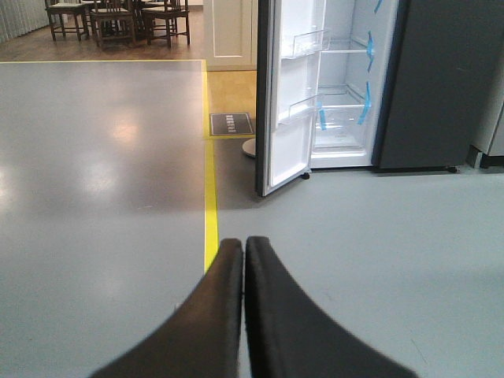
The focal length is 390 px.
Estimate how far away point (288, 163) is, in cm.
186.5
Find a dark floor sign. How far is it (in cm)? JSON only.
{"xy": [226, 124], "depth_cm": 276.3}
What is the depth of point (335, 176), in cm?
205.7
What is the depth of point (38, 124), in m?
2.790
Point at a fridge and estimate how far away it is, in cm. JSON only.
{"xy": [379, 83], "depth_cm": 192.2}
